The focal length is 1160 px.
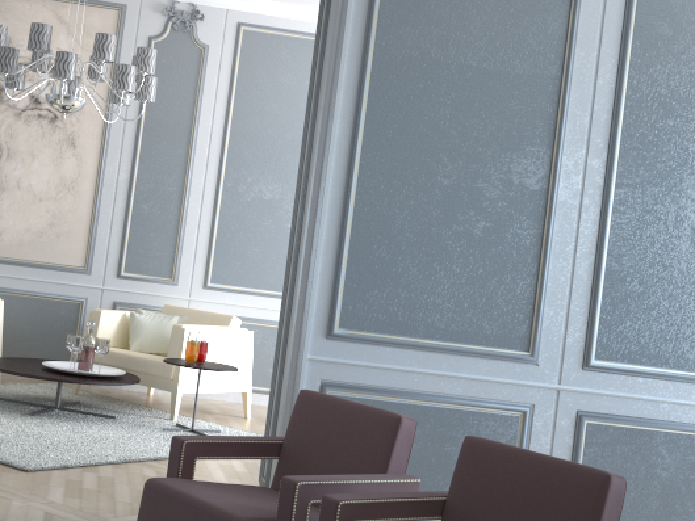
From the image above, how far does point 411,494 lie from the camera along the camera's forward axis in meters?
2.99

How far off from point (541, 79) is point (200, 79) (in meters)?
3.79

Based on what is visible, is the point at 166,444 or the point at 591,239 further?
the point at 166,444

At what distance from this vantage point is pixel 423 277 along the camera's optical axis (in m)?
4.42

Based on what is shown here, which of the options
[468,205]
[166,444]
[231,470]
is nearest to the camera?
[468,205]

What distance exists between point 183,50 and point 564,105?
3.92 meters

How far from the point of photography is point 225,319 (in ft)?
23.8

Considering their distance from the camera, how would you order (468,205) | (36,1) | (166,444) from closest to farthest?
(468,205) < (166,444) < (36,1)

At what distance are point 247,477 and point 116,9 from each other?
3740 mm

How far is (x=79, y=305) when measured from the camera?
304 inches

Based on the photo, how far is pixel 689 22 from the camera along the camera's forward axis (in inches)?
182

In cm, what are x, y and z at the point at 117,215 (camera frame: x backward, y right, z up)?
(-775, -155, 30)

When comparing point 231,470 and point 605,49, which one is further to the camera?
point 231,470

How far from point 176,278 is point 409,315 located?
369 centimetres

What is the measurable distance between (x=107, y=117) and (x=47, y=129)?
0.40 metres

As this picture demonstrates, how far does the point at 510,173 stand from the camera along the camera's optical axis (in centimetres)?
448

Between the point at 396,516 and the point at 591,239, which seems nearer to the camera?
the point at 396,516

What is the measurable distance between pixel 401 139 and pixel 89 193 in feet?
12.6

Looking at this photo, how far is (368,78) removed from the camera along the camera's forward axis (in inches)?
171

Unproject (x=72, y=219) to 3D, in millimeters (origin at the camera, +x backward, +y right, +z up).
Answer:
(-7684, -1839, 271)

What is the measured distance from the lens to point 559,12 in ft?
14.8

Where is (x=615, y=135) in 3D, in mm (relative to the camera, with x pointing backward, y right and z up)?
(-4557, 1023, 481)

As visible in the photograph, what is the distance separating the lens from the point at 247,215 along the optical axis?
793cm
